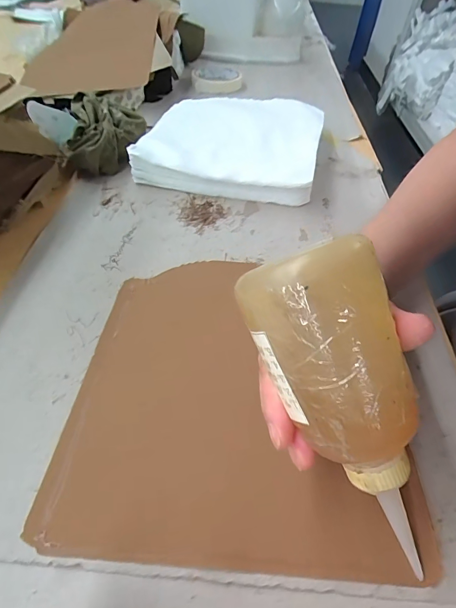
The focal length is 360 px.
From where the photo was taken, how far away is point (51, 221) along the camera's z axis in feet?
1.205

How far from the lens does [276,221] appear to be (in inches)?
15.64

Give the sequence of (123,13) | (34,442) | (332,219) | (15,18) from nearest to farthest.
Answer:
(34,442), (332,219), (123,13), (15,18)

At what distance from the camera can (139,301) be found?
0.986 ft

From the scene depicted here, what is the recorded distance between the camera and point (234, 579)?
0.606 ft

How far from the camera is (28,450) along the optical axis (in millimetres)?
221

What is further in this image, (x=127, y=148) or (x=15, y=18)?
(x=15, y=18)

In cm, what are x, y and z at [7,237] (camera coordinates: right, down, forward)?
(-21.4, -6.5, 35.1)

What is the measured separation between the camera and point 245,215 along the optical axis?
1.309ft

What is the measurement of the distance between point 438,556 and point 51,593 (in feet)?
0.657

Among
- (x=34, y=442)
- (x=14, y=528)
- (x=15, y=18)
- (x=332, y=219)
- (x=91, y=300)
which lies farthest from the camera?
(x=15, y=18)

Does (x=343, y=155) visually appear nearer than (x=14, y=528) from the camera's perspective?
No

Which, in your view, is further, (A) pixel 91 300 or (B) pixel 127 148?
(B) pixel 127 148

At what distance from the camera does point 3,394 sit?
24.3 centimetres

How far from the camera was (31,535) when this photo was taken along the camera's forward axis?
193 millimetres

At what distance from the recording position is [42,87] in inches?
30.86

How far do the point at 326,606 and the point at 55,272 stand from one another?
30.7cm

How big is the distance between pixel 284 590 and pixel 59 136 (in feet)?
1.727

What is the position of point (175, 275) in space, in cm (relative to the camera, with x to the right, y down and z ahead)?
(-4.7, -2.5, 32.8)

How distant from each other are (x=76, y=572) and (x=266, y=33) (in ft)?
3.048

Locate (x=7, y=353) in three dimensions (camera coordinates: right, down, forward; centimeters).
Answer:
(-16.2, 3.6, 26.4)

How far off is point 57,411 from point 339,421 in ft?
0.605
